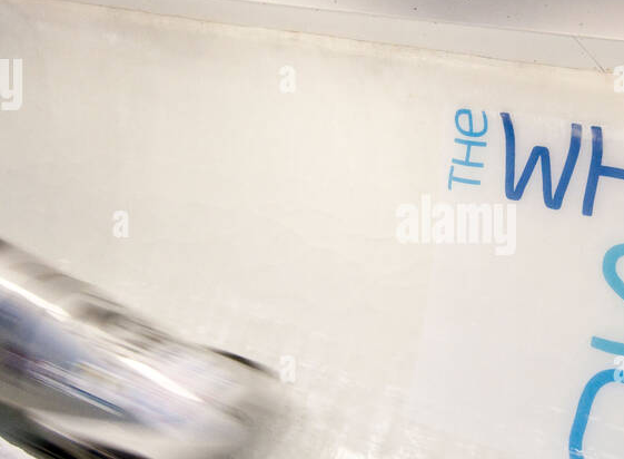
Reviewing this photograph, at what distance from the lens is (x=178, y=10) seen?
4845mm

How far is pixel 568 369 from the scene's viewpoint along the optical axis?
3.39 meters

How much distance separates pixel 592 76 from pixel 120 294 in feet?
9.43

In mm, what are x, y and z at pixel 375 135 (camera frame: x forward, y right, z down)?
(4208, 328, -469)

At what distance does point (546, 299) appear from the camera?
354 centimetres

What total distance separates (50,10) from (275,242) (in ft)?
8.06

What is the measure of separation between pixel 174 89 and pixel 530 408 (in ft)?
9.43

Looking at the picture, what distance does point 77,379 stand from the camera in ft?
11.6

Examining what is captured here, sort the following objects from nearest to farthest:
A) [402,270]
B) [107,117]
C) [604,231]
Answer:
[604,231], [402,270], [107,117]

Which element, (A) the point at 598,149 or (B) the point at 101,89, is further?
(B) the point at 101,89

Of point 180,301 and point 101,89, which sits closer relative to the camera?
point 180,301

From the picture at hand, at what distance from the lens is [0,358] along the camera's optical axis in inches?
147

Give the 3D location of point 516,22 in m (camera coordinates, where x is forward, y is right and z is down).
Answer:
(3.16, 0.79, -0.79)

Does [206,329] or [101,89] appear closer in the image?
[206,329]

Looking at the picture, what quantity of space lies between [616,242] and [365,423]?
1.38 m

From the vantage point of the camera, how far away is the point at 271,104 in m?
4.65

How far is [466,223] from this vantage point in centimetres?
384

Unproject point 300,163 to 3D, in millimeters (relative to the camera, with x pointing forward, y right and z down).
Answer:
(4497, -43, -346)

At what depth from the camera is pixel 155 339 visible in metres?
3.70

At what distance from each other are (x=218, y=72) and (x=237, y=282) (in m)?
1.22

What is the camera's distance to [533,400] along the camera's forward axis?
3438 millimetres

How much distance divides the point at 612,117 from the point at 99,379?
2.35m

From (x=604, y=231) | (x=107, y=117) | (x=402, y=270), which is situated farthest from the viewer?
(x=107, y=117)
